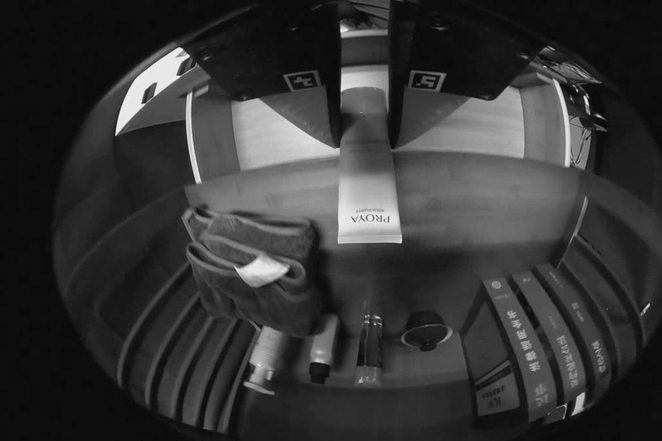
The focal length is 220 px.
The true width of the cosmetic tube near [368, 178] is 1.2 inches.
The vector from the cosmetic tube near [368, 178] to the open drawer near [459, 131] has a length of 9.6 inches.
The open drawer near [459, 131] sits 10.5 inches from the camera.
